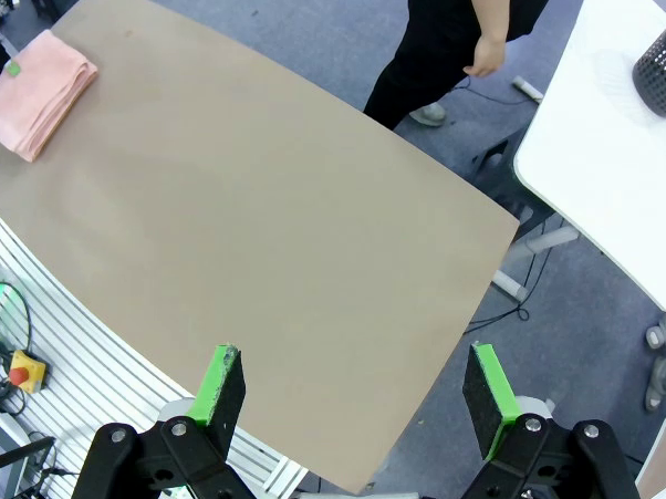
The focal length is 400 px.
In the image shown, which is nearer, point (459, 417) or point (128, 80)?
point (128, 80)

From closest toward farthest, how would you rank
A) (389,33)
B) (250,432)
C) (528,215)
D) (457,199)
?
(250,432) < (457,199) < (528,215) < (389,33)

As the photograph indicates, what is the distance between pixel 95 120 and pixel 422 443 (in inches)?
63.06

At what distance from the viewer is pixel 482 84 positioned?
6.072 feet

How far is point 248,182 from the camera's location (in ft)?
2.298

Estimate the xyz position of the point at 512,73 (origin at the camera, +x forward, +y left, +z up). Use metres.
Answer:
(1.887, -0.976, 0.961)

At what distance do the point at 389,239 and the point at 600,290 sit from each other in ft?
5.208

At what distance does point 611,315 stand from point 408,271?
1625mm

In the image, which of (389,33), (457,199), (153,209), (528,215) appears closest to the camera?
(153,209)

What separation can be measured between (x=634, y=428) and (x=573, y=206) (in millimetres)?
1727

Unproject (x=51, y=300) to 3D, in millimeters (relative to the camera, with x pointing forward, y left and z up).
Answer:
(762, 652, -117)

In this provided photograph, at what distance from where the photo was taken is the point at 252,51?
2.475ft

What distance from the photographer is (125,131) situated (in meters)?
0.699

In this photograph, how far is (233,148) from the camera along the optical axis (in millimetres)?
709

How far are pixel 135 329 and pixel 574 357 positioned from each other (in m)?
1.822

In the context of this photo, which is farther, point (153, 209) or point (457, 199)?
point (457, 199)

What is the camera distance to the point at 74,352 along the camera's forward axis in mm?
749

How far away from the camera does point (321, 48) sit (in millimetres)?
1755

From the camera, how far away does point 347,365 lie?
0.659 meters

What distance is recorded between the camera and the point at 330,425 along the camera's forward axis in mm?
639

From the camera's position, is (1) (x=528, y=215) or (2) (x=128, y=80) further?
(1) (x=528, y=215)

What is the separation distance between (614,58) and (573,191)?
53.1cm

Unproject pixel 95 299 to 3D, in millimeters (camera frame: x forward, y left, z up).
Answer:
(639, 433, -90)
